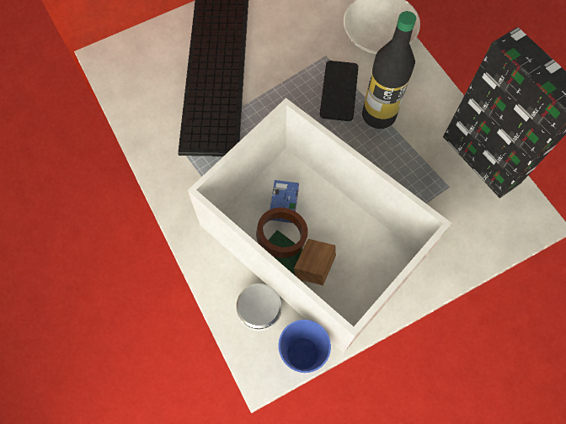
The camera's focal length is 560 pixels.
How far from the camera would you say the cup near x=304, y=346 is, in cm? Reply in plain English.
I'd estimate 104.4 centimetres.
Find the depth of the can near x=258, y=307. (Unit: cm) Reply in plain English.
I'd estimate 104.0 centimetres.
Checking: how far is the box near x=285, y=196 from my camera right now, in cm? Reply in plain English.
Estimated at 112.1 centimetres.
